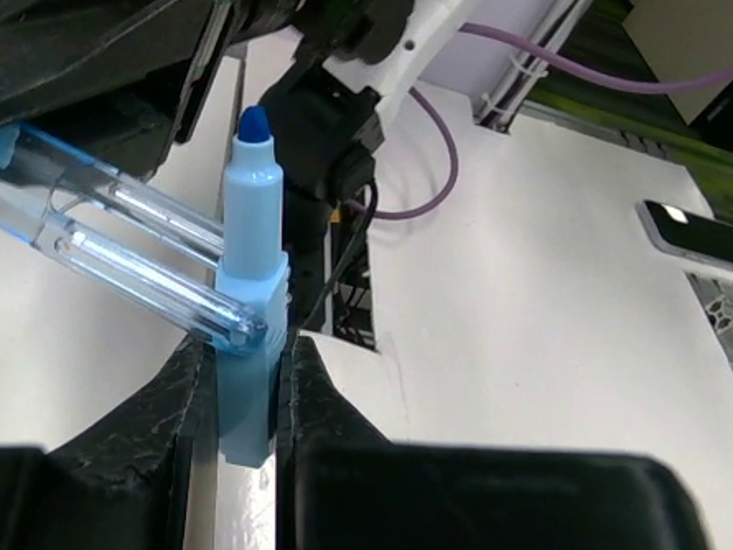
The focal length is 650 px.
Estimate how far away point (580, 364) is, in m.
0.56
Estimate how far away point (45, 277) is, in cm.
44.7
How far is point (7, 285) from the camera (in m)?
0.43
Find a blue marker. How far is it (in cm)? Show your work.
Location: (254, 264)
Edge pixels: (216, 286), (287, 286)
Apparent size = 287 − 216 = 71 px
Physical size ≈ 1.3 cm
Depth = focal length × physical size / apparent size = 650 × 1.3 / 71 = 11.9 cm
